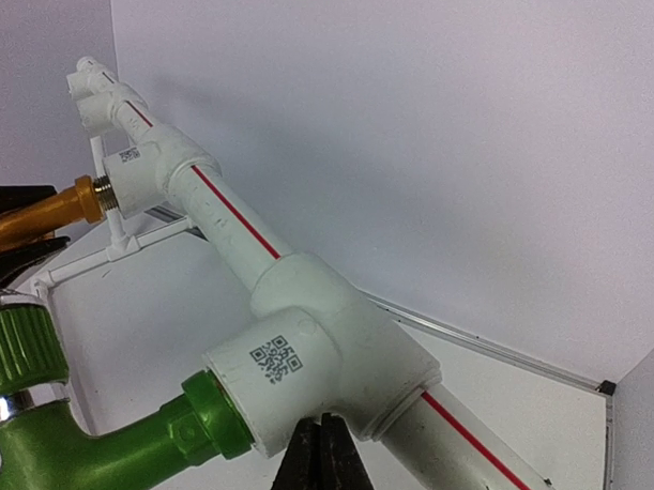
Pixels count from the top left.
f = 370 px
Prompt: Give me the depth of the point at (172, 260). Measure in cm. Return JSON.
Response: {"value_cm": 64.7}

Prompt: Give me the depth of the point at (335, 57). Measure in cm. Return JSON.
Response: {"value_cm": 44.9}

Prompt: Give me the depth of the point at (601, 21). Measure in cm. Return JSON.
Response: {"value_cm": 27.4}

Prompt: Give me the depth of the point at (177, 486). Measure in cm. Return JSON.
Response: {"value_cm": 35.6}

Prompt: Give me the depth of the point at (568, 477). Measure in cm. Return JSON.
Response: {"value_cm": 38.4}

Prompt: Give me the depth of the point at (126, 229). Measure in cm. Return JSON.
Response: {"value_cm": 69.2}

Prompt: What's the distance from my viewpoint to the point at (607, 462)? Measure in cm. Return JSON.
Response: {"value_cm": 39.4}

